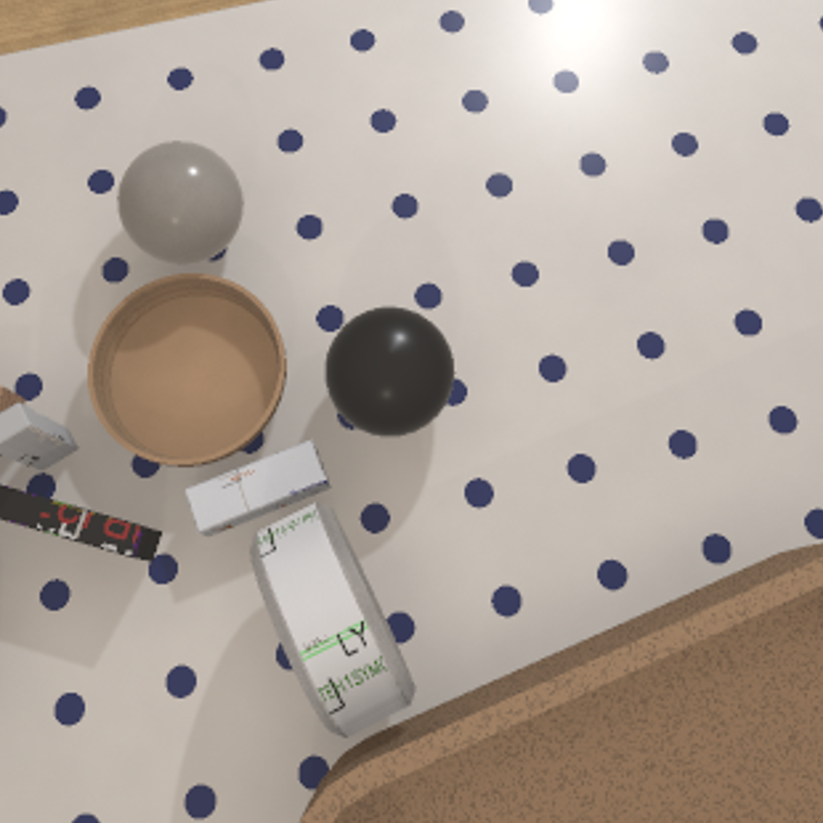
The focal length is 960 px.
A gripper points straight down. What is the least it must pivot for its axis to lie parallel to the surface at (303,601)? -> roughly 79 degrees
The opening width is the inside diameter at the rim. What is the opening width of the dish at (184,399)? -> roughly 8.3cm
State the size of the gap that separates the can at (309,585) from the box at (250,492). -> roughly 1.3cm
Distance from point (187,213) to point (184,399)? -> roughly 8.6cm
